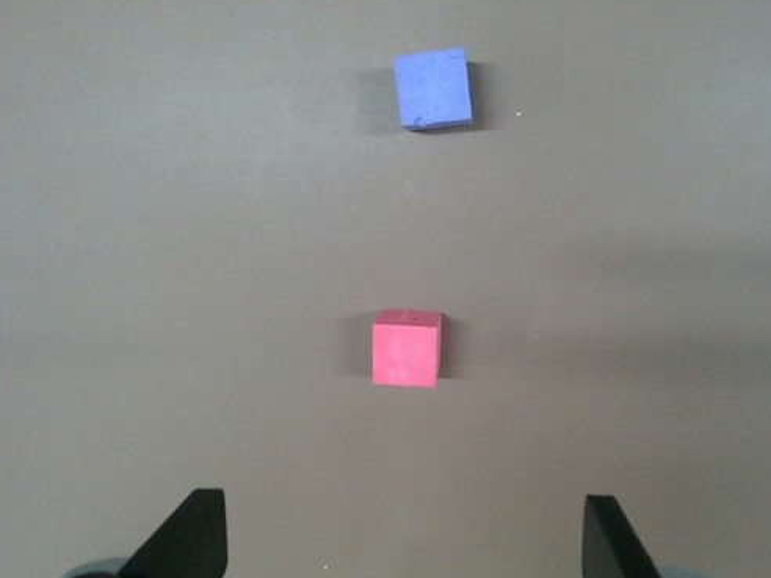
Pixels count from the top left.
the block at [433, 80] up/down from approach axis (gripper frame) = 22 cm up
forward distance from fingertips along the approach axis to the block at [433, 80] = 37 cm
